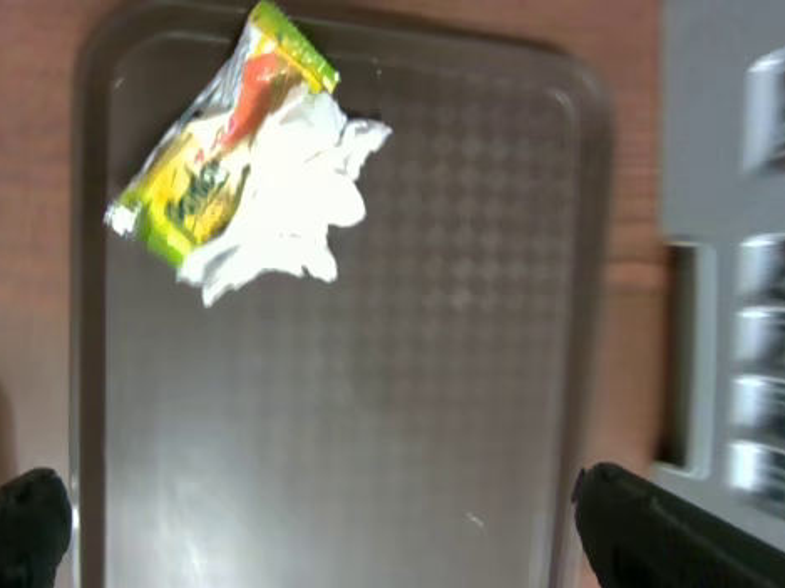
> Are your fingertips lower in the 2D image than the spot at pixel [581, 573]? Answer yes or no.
no
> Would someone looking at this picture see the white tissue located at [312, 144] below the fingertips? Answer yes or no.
no
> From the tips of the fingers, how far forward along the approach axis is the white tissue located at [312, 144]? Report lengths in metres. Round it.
0.19 m
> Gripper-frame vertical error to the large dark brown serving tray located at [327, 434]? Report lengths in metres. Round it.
down: 0.13 m
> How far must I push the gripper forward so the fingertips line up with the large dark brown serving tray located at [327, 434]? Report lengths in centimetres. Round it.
17 cm
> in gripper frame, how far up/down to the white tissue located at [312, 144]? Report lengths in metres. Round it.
up: 0.03 m
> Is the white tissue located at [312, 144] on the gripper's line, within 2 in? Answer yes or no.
yes
